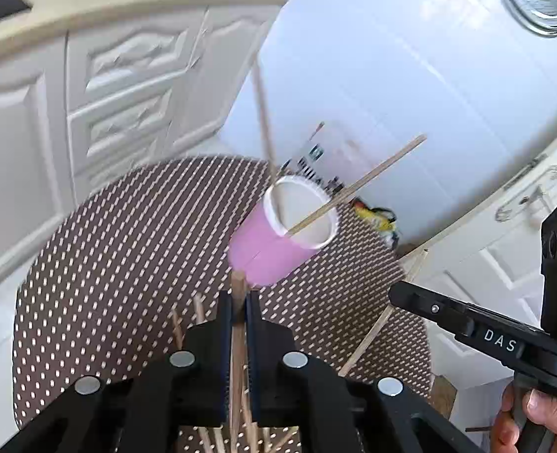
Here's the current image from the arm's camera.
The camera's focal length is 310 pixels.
Which is nearer in depth, the surface at (415, 362) or the surface at (236, 305)? Tell me briefly. Answer: Closer: the surface at (236, 305)
Please tell me the depth of the surface at (305, 233) as seen from the camera. Tell me briefly. Answer: 12.6 in, roughly.
In this picture, how far from the camera is the surface at (189, 355)? Tell me briefly. Answer: 3.0 in, roughly.
what is distance of the surface at (211, 294) to the camera
Tell me briefly. Answer: Roughly 13.0 in.
